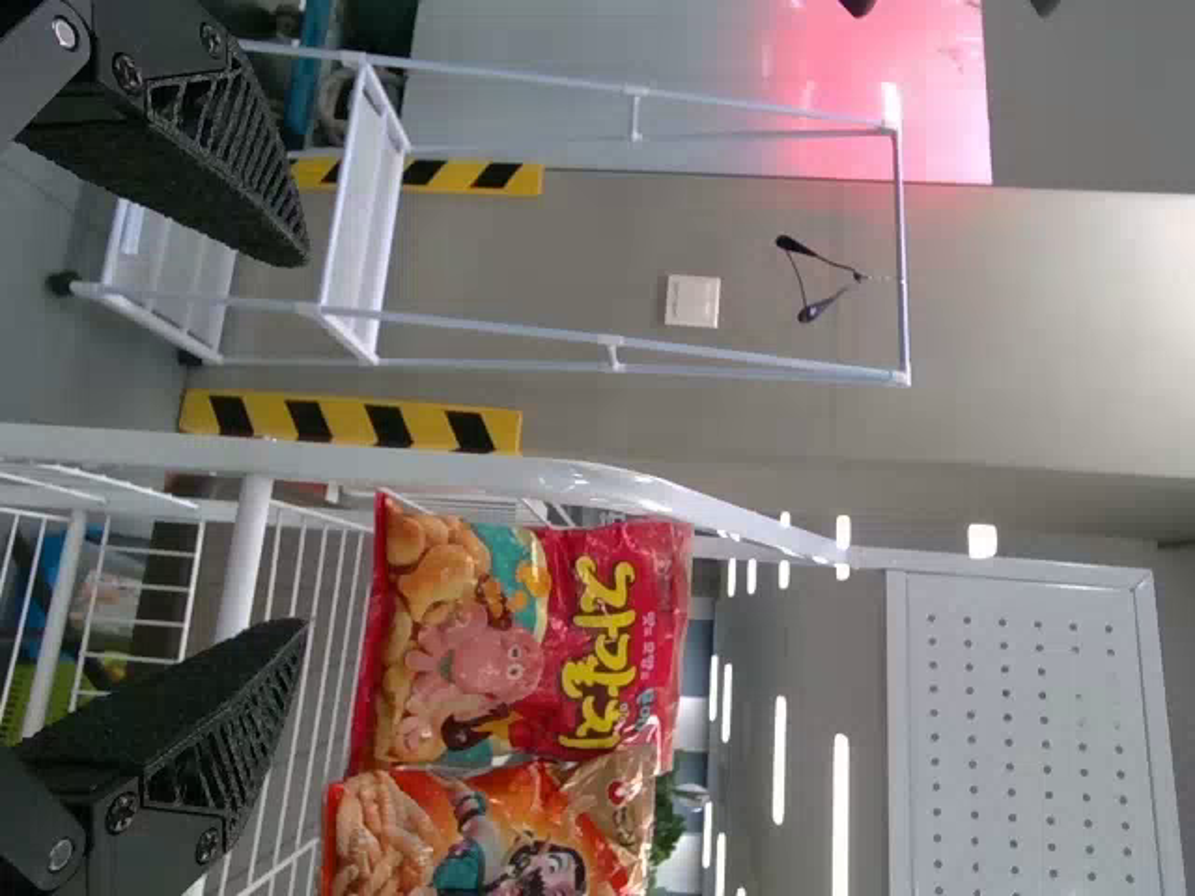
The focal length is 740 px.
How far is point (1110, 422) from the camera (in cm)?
154.9
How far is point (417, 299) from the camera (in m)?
1.748
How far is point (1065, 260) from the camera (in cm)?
167.2
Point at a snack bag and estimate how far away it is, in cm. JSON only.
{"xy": [533, 643], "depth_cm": 44.7}
